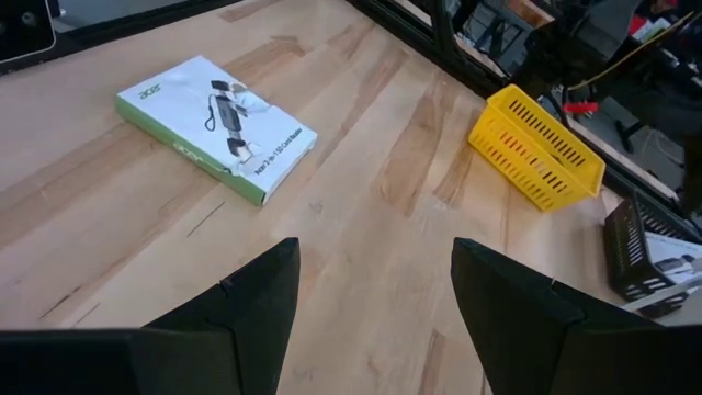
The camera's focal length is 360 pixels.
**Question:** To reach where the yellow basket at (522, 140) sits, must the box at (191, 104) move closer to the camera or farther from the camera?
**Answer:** farther

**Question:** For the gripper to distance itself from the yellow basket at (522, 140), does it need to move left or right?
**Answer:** left

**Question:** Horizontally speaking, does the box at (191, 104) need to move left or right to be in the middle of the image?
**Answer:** right

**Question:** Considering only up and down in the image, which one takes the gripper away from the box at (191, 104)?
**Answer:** down

